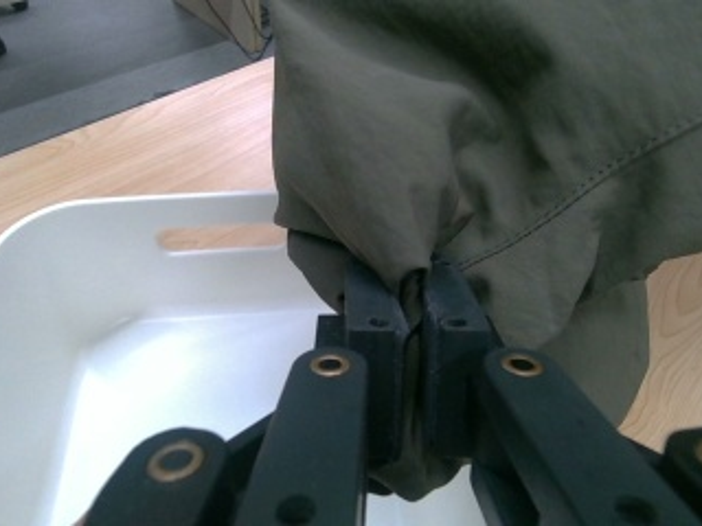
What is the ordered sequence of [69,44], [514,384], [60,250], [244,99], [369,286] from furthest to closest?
[69,44], [244,99], [60,250], [369,286], [514,384]

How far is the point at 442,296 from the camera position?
0.089 metres

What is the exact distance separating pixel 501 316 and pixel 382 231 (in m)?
0.039

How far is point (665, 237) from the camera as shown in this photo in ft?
0.369

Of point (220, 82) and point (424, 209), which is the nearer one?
point (424, 209)

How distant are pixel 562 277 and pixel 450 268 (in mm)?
32

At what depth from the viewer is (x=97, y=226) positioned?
248 mm

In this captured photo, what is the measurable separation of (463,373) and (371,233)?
0.033m

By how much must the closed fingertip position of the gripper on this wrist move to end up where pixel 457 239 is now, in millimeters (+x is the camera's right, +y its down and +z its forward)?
(17, -13, 2)

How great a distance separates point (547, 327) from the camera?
0.115 m

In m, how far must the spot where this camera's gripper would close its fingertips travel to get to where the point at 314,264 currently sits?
0.024

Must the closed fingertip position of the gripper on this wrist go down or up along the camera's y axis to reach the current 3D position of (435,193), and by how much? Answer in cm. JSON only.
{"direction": "up", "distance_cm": 2.2}

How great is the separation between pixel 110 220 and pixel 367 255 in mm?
197

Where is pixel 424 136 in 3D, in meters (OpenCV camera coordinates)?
(0.015, -0.026, 0.098)

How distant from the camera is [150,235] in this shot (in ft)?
0.849

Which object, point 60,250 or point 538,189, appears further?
point 60,250

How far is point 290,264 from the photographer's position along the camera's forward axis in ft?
0.952

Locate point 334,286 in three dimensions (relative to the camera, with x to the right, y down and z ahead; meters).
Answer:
(-0.004, 0.006, 0.123)

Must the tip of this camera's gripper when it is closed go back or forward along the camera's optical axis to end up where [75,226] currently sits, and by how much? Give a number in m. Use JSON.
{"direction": "forward", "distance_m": 0.130}

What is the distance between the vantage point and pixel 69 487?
0.240 meters

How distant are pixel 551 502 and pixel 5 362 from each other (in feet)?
0.812

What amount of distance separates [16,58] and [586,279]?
79.73 inches

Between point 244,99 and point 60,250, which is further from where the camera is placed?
point 244,99

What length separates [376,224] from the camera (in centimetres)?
9.5

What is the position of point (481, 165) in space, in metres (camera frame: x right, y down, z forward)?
(0.031, -0.023, 0.114)

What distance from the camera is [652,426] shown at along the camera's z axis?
0.282m

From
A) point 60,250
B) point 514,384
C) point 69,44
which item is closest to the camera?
point 514,384
